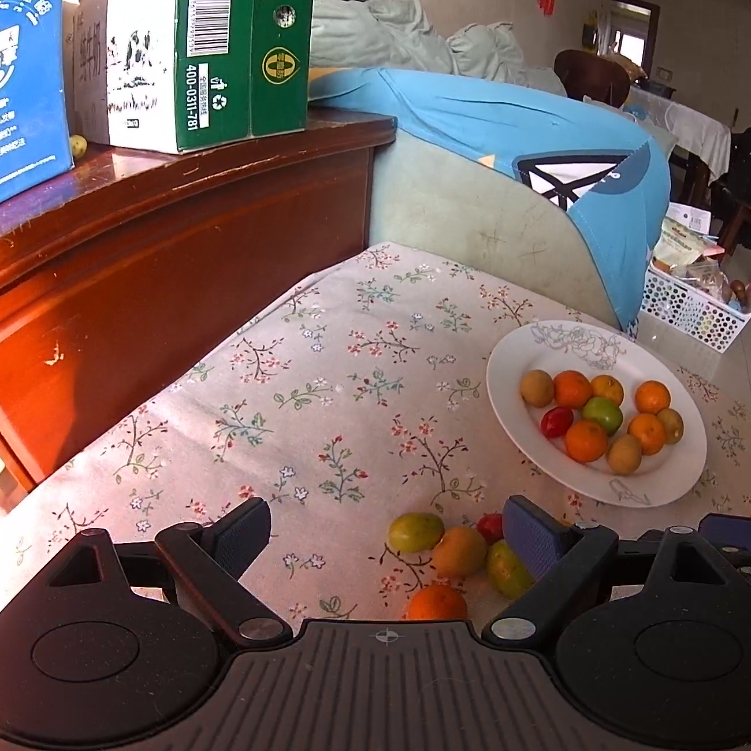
> To move the red tomato at pixel (559, 418) off the picture by the shortest route, should it be slid left or right?
right
> Would it be false to say the green fruit at pixel (415, 533) is to the left of the red tomato at pixel (559, 418) from the camera's view?
no
> With y measured downward from the top of the image, whose center has the higher y number, the red tomato at pixel (559, 418) or the green fruit at pixel (415, 533)?
the green fruit
